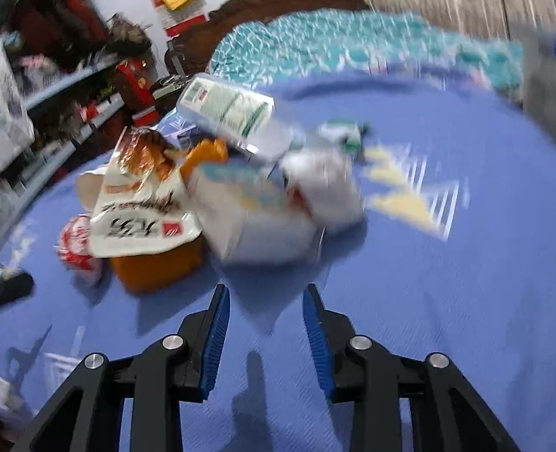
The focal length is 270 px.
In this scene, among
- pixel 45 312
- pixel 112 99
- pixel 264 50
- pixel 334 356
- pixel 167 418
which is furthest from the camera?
pixel 112 99

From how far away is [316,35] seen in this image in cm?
151.7

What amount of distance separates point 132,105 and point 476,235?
2326 mm

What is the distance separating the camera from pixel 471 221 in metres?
0.171

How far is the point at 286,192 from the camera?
0.178 m

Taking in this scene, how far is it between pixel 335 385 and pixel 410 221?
0.160m

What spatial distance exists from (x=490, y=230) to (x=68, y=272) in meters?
0.424

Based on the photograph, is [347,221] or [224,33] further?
[224,33]

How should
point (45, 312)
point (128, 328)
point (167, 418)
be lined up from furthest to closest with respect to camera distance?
point (45, 312)
point (128, 328)
point (167, 418)

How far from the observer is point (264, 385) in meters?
0.127

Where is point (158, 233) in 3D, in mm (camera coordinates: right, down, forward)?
(-78, 5, 162)

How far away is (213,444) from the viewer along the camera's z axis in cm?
10.4

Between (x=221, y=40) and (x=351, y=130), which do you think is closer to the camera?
(x=351, y=130)

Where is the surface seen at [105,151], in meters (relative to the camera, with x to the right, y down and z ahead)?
(-1.232, -0.544, 1.559)

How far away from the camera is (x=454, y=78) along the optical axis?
38.9 cm

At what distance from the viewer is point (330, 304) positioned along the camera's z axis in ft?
0.512

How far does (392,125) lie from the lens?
31.6cm

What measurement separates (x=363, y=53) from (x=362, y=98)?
588mm

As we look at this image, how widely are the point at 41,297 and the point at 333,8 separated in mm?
2547

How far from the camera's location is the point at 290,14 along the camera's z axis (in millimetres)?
1671

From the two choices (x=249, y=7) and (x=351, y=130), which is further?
(x=249, y=7)

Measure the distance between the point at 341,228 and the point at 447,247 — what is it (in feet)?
0.267

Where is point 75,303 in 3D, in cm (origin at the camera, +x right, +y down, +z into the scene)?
(-20.2, 7.7, 20.0)
